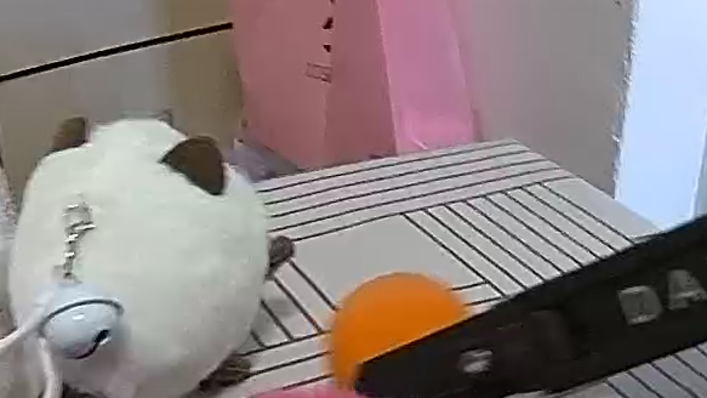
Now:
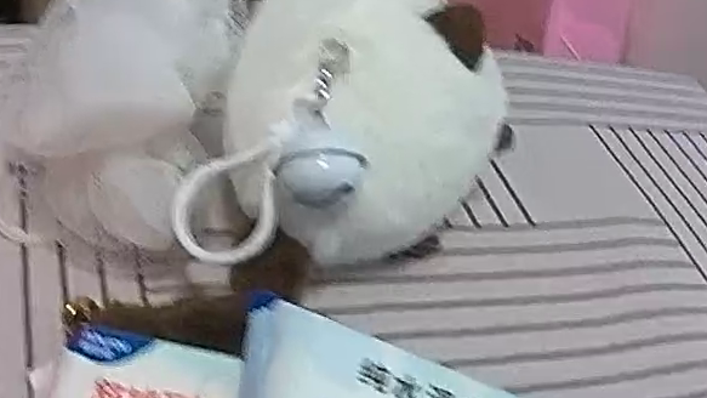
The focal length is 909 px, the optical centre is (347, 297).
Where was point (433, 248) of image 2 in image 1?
[244, 371]
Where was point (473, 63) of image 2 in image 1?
[218, 189]
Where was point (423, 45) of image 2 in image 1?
[162, 186]
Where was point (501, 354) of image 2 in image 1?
out of view
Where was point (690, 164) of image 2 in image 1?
[512, 219]
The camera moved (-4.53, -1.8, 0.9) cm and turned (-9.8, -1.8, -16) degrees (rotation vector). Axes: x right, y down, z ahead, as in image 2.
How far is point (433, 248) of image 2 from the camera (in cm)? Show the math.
Same point in image 1: (244, 371)
Lens distortion: small
Corrected for the turn = (244, 371) rotated by (9.8, 1.8, 16) degrees = (277, 190)
Disparity in x = 277 − 433 = -156 px
Pixels from centre = 277 − 347 = -70 px
Depth = (focal length × move right − pixels from centre × move ahead) ÷ disparity = (909 × (-4.53) − (-70) × 0.9) ÷ (-156) = (-4117.77 − (-63)) ÷ (-156) = -4054.77 ÷ (-156) = 26.0 cm
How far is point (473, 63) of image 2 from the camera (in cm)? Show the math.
Same point in image 1: (218, 189)
Lens distortion: small
Corrected for the turn = (218, 189) rotated by (9.8, 1.8, 16) degrees = (300, 0)
Disparity in x = 300 − 473 = -173 px
Pixels from centre = 300 − 347 = -47 px
Depth = (focal length × move right − pixels from centre × move ahead) ÷ disparity = (909 × (-4.53) − (-47) × 0.9) ÷ (-173) = (-4117.77 − (-42.3)) ÷ (-173) = -4075.47 ÷ (-173) = 23.6 cm
